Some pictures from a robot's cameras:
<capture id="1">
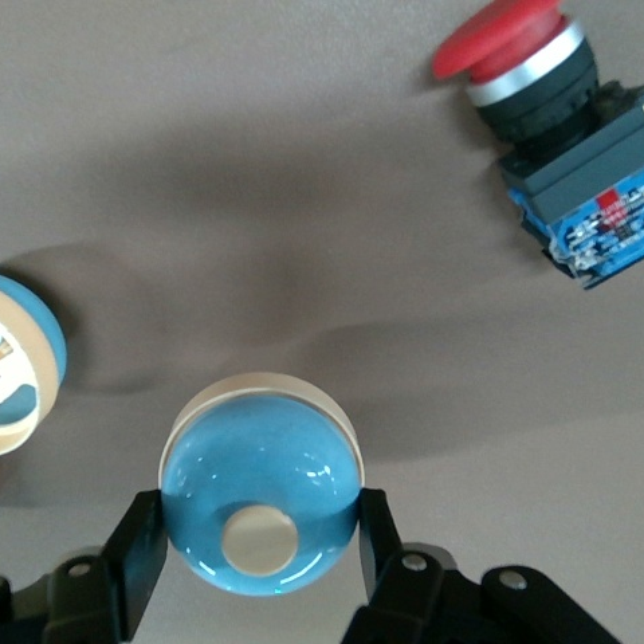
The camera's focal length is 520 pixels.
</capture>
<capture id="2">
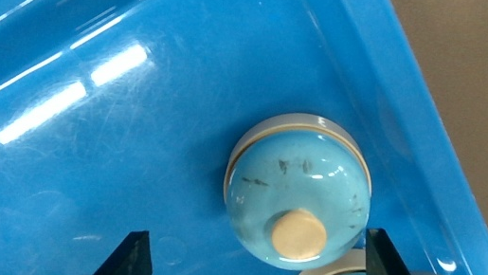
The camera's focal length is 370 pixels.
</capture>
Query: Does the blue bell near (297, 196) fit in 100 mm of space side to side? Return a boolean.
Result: true
